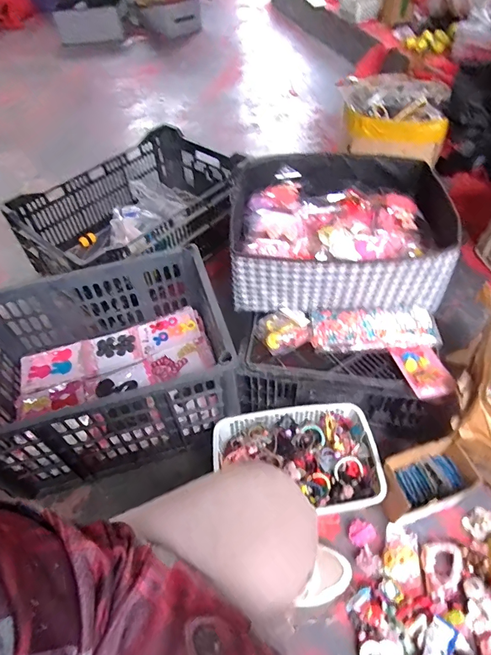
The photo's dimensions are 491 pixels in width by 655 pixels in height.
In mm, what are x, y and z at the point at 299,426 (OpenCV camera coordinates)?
(112, 203, 834)

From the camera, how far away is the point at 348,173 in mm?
923

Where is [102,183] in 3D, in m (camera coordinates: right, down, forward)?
(-0.446, -0.449, 1.270)

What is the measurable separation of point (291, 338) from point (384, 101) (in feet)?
3.218

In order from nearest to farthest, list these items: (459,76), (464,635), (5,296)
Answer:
(464,635) → (5,296) → (459,76)

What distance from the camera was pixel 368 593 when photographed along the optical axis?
2.237 ft

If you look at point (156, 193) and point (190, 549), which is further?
point (156, 193)

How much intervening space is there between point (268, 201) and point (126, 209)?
0.596m

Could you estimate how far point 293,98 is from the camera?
1.955 m

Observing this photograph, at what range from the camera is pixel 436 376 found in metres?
0.728

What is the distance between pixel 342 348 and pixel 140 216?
780 millimetres

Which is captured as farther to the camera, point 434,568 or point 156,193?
point 156,193

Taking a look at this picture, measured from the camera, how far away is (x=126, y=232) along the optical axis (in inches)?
48.35

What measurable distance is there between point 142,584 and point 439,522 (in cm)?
67.9

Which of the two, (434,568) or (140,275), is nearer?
(434,568)

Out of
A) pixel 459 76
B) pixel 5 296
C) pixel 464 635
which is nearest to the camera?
pixel 464 635

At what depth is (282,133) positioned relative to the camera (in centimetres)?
176.0

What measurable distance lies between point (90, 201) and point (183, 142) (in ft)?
1.148

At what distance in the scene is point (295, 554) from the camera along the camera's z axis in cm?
35.0

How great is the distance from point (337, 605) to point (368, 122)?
49.04 inches

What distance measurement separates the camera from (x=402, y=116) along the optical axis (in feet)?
4.058

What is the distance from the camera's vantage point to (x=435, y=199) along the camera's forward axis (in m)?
0.847

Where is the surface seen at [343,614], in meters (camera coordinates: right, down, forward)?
(0.163, 0.473, 0.671)
